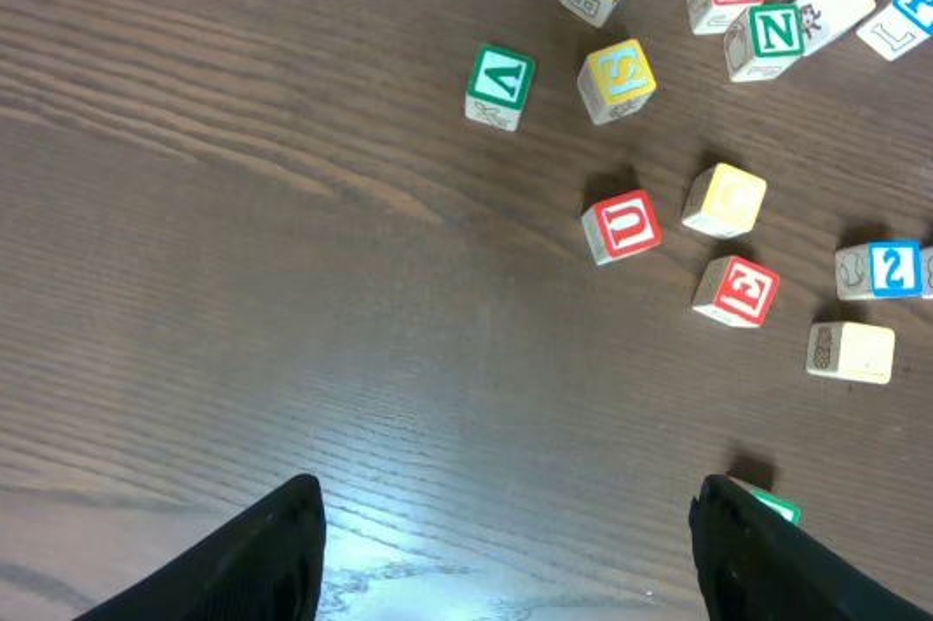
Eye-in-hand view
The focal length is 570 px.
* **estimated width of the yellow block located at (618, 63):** 0.028 m.
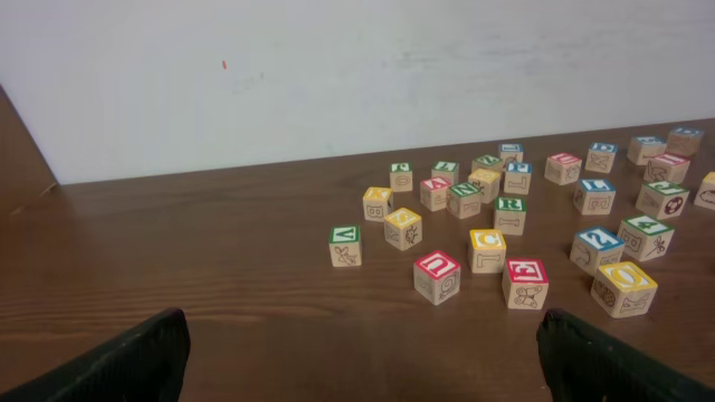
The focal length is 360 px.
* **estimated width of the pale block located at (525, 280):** 0.035 m.
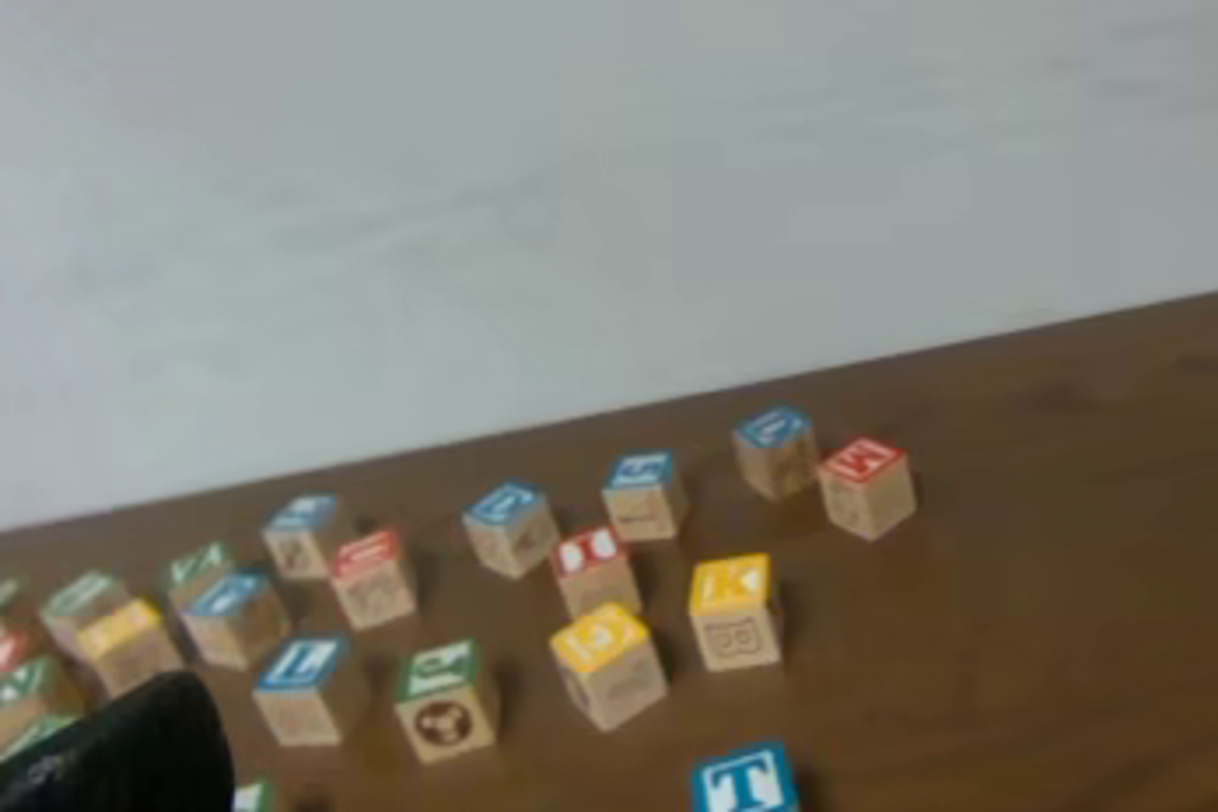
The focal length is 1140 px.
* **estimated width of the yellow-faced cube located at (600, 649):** 0.034 m.
